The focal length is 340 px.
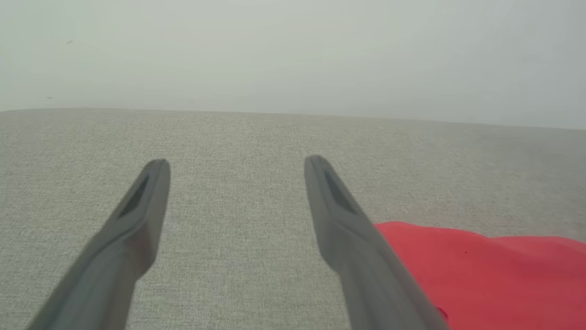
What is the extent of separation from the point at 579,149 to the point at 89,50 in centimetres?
78.5

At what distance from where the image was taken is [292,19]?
1.928 ft

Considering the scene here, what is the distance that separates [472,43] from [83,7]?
0.706 metres

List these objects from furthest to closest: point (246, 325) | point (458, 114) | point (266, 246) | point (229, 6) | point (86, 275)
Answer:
point (458, 114), point (229, 6), point (266, 246), point (246, 325), point (86, 275)

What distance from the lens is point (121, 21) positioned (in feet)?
1.815

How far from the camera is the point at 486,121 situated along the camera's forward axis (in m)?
0.763

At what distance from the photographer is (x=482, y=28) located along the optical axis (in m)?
0.642

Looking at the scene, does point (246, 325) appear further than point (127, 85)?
No

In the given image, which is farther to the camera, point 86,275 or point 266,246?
point 266,246

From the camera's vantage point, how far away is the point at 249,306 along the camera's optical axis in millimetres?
229

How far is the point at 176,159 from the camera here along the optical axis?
1.158ft

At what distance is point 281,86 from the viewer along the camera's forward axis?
2.157 feet

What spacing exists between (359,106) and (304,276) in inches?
19.97

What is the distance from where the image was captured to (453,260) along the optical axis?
0.263 metres

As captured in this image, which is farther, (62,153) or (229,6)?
(229,6)

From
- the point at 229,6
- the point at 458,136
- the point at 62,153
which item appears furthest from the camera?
the point at 229,6

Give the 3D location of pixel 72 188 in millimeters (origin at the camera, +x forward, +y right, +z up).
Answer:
(297, -204, -22)

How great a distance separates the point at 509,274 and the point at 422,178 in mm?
129

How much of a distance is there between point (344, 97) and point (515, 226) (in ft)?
1.374

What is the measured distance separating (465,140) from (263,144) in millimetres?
268

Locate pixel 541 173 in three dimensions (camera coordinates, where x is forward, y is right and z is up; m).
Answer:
(0.414, 0.280, -0.009)

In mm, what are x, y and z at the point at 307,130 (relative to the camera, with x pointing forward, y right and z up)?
(450, 19, 46)

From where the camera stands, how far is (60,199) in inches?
11.15
